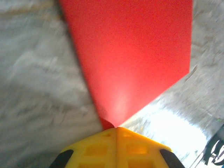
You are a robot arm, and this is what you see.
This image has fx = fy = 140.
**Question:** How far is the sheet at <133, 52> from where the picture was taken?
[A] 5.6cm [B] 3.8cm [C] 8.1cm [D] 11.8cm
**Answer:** [C] 8.1cm

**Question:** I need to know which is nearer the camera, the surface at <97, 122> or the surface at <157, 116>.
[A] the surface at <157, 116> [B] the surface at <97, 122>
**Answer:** [B] the surface at <97, 122>

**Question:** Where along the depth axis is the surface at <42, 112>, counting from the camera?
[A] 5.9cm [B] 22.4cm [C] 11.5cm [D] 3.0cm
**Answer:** [A] 5.9cm

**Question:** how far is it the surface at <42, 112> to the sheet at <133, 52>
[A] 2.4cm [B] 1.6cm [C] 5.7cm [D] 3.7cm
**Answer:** [C] 5.7cm

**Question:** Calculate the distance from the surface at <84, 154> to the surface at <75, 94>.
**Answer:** 2.8cm

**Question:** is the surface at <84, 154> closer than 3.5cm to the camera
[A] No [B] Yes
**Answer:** [A] No

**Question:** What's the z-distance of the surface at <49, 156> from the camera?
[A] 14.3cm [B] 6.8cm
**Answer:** [B] 6.8cm

